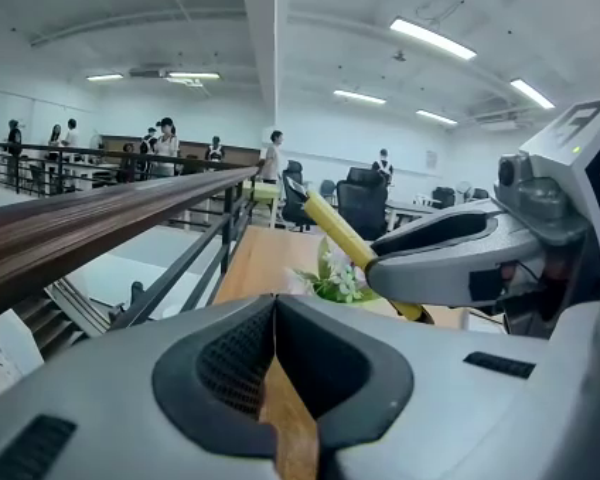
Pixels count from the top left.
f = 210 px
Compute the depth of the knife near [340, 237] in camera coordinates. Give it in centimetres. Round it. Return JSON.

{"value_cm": 15}

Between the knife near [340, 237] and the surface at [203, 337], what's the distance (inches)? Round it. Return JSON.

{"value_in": 4}

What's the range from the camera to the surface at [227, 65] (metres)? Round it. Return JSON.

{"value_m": 3.79}

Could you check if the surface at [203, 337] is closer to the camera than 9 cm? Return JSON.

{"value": true}

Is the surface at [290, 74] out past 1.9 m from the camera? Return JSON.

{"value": true}

